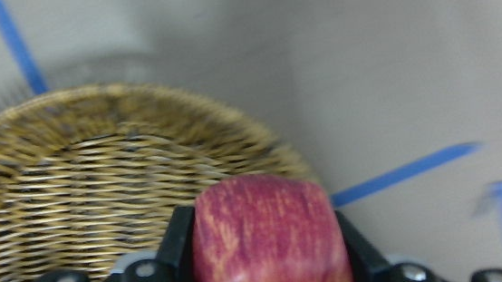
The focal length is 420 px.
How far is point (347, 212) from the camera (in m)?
0.28
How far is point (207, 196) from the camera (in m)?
0.14
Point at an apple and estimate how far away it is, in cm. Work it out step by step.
Location: (270, 252)
Endpoints: (193, 243), (343, 243)
Span in the image = 343 − 193 = 150 px
Physical span ≈ 4.6 cm
Distance from the camera = focal length × physical span ÷ span in the image = 420 × 4.6 ÷ 150 = 12.9 cm
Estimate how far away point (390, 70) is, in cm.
26.1
